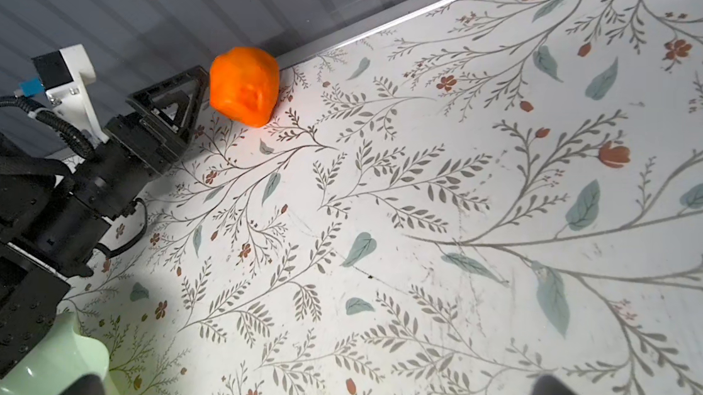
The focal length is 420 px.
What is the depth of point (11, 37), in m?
0.535
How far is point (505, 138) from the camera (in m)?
0.296
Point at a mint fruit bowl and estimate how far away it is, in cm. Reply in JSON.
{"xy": [77, 346], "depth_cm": 35.8}
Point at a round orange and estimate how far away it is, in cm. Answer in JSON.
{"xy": [244, 85], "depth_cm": 41.9}
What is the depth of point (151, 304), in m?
0.423
